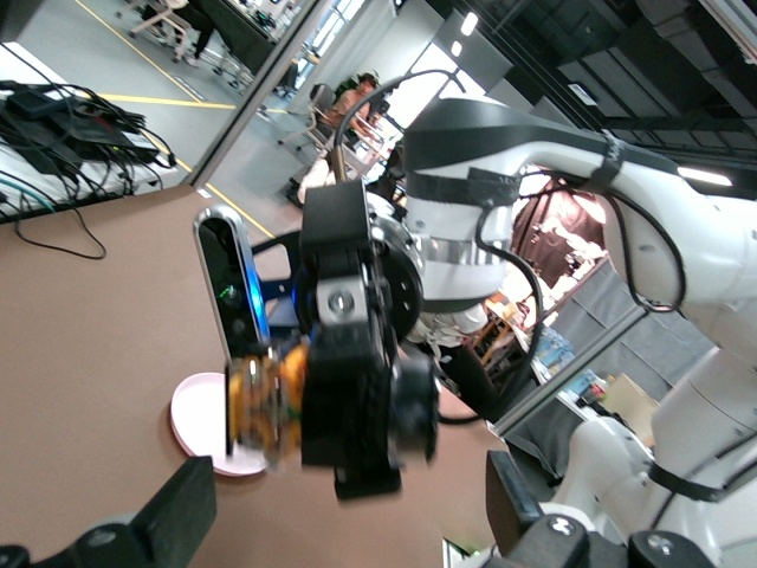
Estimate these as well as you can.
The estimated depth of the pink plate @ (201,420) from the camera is 68.4 cm.
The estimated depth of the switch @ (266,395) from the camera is 21.8 cm.
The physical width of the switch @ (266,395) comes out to 3.7 cm.
